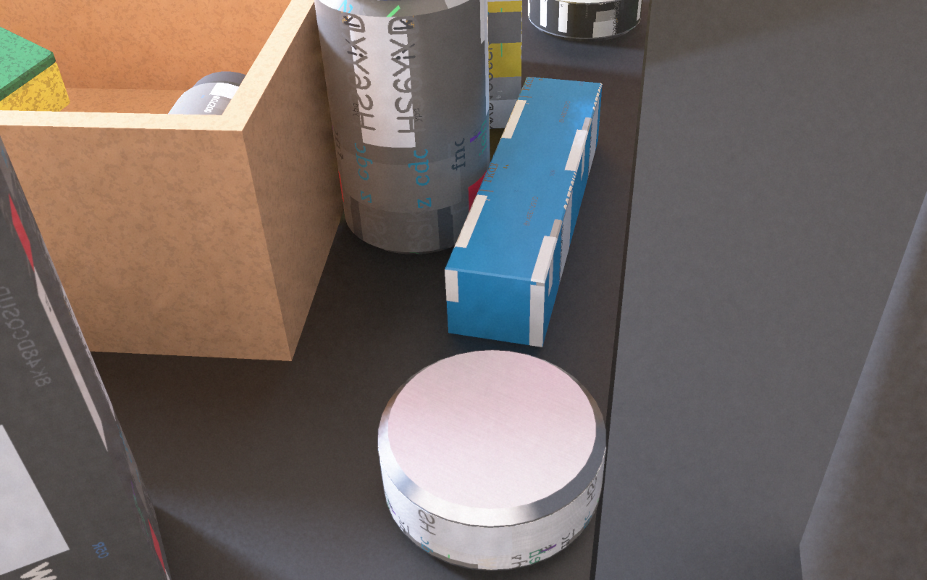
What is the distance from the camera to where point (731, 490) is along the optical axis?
3.921 feet

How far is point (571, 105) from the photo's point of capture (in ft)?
1.656

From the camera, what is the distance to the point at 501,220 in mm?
423

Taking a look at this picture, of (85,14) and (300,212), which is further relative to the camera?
(85,14)

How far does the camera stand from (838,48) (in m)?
2.174

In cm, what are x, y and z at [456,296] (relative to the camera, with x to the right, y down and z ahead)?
(-0.3, 0.3, 40.6)

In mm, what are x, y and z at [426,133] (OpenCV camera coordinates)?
(-17, -73, 418)

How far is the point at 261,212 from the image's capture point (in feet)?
1.184

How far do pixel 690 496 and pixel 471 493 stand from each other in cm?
95.0

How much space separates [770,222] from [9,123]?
1.496 m

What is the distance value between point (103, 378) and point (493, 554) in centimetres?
20.4

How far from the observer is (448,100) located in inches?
16.24

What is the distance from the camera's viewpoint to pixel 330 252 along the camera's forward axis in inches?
18.65

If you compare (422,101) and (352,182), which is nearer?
(422,101)

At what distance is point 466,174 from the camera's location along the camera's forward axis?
0.444 metres

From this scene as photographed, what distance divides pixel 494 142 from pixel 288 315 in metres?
0.205

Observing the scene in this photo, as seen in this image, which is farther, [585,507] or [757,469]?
[757,469]
